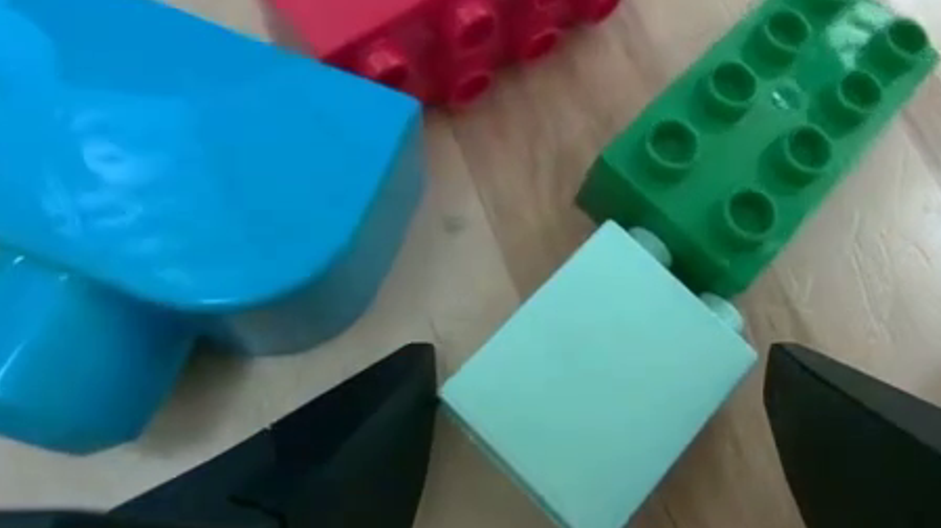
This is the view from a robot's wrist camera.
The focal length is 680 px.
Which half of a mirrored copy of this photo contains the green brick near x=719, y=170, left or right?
left
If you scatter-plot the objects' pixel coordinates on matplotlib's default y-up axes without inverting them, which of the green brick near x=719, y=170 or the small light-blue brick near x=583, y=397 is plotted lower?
the green brick
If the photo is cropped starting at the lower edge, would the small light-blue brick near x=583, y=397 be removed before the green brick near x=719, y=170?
yes
